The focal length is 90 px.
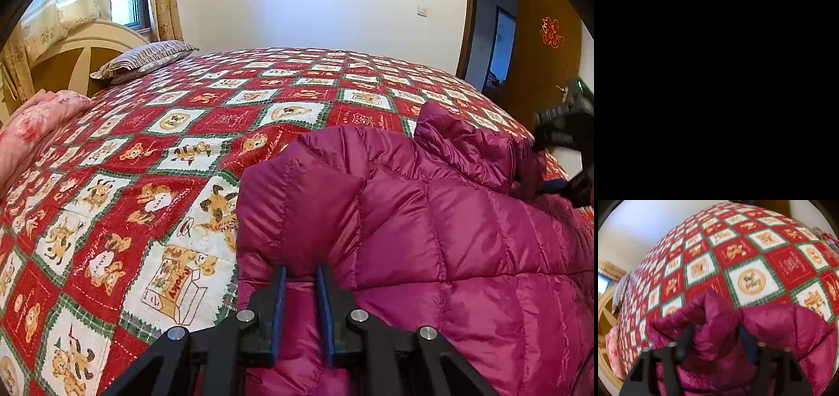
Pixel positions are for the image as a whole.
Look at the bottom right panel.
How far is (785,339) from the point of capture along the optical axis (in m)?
0.090

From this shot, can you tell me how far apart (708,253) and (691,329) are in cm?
18.9

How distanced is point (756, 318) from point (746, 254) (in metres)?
0.128

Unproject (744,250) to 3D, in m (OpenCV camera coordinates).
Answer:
(0.058, -0.110, 0.168)

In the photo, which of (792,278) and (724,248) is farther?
(724,248)

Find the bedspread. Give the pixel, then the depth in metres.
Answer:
[748, 260], 0.156 metres

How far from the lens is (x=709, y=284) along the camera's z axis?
17.2 cm

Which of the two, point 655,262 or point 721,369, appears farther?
point 655,262

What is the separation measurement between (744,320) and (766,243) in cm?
17.3

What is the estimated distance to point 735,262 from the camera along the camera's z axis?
167mm

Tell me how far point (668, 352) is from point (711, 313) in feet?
0.174

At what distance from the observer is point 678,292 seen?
201 mm

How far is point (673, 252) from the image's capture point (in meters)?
0.302

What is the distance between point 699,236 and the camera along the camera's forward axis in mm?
268

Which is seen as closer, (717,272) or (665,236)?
(717,272)

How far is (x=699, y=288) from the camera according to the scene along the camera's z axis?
178 millimetres

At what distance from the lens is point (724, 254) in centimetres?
18.5

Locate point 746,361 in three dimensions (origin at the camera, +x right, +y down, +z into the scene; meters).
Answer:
(0.041, 0.081, 0.104)

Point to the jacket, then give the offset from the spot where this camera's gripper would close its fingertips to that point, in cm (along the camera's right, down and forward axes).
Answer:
[786, 328], offset (8.7, -0.4, -4.0)
